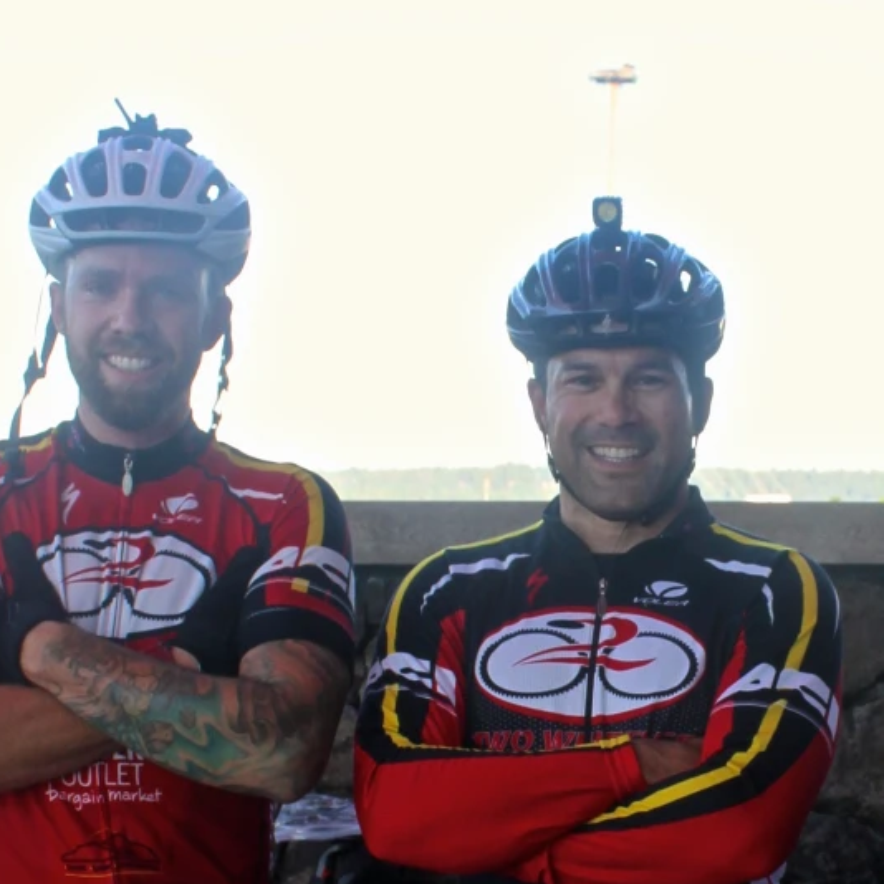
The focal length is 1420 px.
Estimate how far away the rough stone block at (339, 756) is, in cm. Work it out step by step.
Edges: (353, 706), (324, 792)
Real size ≈ 28.2 cm
Apparent size = sqrt((353 - 324)^2 + (792 - 706)^2) = 91 px
Depth = focal length * real size / apparent size = 1420 * 28.2 / 91 = 440.0 cm
